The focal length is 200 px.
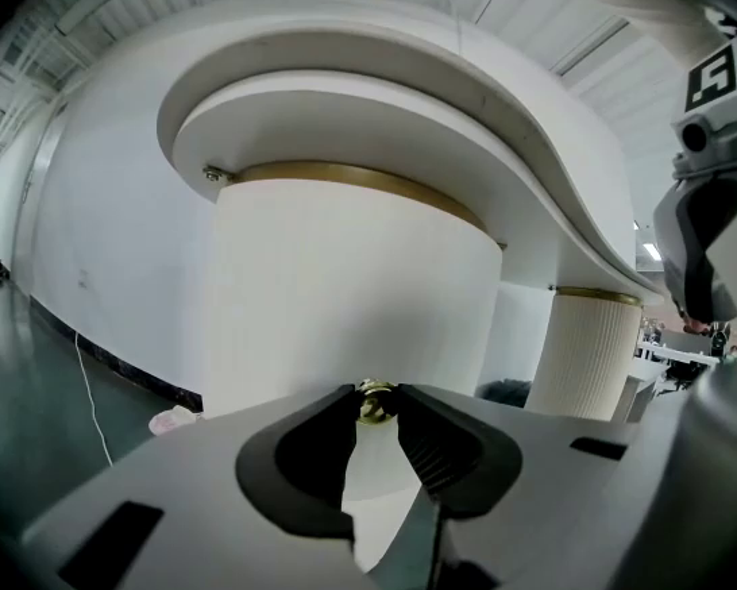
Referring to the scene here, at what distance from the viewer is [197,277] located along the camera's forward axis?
62.6 cm

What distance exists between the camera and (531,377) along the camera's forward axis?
78.7cm

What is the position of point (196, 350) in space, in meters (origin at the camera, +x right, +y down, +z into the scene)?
(-0.651, 0.213, 0.640)

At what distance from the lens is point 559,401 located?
40.1 centimetres

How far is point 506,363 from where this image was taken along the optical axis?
0.761 m

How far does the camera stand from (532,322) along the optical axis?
0.766 m

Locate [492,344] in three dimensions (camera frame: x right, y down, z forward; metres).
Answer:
(0.503, 0.210, 0.741)

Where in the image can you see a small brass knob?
[373, 405]

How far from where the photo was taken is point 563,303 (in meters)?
0.454

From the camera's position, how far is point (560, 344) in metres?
0.443

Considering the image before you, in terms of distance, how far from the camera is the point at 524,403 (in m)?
0.602
